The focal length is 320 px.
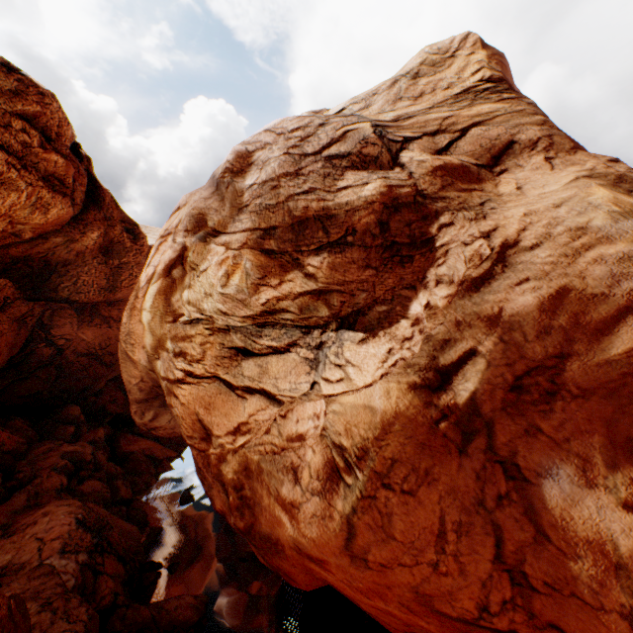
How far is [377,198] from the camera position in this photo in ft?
36.3

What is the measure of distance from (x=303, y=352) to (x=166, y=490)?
3115cm

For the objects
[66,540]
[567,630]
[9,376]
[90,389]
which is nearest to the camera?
[567,630]

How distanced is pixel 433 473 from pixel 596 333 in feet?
17.2

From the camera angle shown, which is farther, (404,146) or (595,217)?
(404,146)

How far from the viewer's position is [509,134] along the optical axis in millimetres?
12797

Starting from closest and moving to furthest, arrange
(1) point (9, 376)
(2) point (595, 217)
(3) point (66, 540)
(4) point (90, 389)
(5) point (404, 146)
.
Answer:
(2) point (595, 217)
(5) point (404, 146)
(3) point (66, 540)
(1) point (9, 376)
(4) point (90, 389)

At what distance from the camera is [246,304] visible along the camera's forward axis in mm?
12539

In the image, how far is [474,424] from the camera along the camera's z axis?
8.46 meters

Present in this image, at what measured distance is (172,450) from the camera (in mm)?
38344

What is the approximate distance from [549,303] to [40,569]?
87.0 feet

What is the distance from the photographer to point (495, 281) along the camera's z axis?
29.5 ft

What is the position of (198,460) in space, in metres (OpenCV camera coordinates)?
(-4.51, 5.49, 12.07)

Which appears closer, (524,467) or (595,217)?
(524,467)

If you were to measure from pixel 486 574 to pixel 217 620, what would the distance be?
22.2 meters

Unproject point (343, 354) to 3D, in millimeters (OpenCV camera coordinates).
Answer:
(873, 1222, 10156)

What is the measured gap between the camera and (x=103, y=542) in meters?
19.6

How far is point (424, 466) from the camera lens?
8.20 meters

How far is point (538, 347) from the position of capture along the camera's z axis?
8.20 m

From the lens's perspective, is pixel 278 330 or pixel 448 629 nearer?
pixel 448 629

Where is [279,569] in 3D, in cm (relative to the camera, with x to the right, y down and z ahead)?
(-127, 866, 1085)

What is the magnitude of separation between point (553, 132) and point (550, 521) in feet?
44.8

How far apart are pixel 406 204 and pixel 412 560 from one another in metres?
10.6
